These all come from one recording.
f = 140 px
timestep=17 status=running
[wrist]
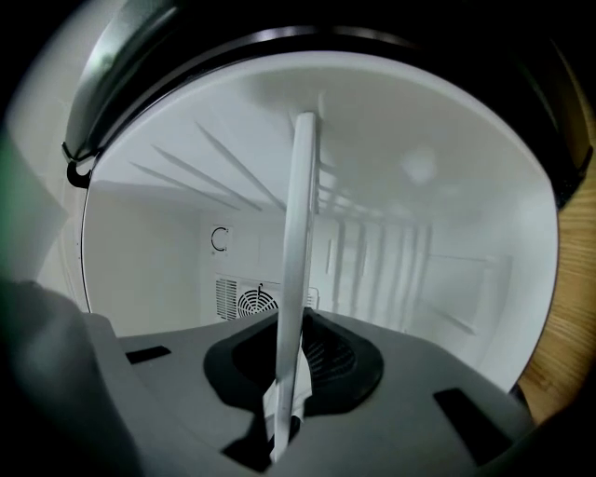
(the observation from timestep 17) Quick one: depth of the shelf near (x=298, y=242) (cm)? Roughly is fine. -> approx. 7 centimetres
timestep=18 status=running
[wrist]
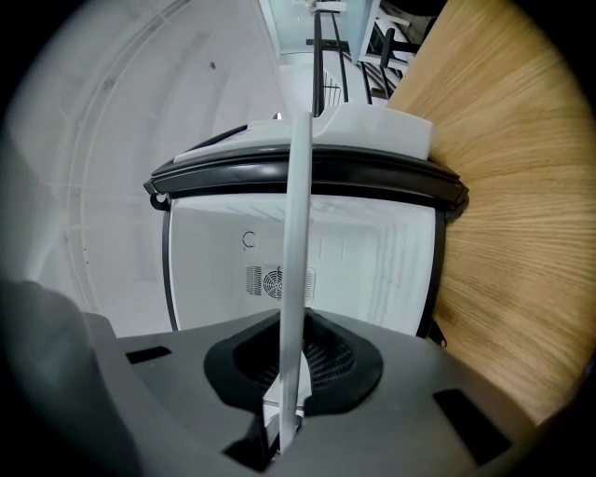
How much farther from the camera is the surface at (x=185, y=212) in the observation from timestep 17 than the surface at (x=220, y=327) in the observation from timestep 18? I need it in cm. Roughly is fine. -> 13 centimetres
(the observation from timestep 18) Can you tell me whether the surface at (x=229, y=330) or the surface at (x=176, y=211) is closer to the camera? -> the surface at (x=229, y=330)
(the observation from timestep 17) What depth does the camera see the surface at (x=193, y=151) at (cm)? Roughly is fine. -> approx. 8 centimetres
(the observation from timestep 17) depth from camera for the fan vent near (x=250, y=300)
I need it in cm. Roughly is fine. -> approx. 23 centimetres
